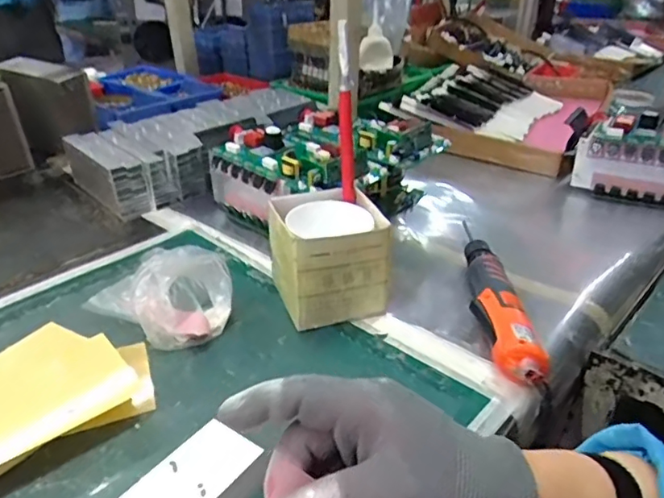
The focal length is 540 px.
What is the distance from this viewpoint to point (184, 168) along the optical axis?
31.85 inches

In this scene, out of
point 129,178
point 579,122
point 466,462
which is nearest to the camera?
point 466,462

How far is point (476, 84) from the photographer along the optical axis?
1.161m

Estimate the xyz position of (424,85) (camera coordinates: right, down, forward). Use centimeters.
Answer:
(20.8, -36.8, 120.8)

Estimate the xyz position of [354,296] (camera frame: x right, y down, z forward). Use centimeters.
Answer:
(2.3, 4.9, 56.2)

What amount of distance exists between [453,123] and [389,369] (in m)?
0.586

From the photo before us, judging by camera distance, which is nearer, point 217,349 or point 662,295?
point 217,349

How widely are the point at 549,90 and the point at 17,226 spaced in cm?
109.5

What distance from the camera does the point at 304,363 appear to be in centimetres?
52.7

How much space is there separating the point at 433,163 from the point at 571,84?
50.0 centimetres

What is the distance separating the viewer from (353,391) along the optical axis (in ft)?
0.867

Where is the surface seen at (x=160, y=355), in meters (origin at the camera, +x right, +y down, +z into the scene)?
(-0.169, 0.106, 0.530)

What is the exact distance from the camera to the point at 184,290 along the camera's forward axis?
60.2cm

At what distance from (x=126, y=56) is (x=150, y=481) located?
139.6 cm

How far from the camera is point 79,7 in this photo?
2.285m

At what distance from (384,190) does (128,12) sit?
98.1cm

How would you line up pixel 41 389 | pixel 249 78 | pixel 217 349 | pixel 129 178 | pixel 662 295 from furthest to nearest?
pixel 249 78 → pixel 129 178 → pixel 662 295 → pixel 217 349 → pixel 41 389

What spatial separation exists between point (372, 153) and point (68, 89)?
1.793 ft

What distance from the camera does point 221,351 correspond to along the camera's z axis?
1.764 feet

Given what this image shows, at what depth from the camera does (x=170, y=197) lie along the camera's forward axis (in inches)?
32.30

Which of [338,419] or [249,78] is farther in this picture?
[249,78]

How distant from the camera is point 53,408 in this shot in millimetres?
443

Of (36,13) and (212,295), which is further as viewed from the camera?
(36,13)
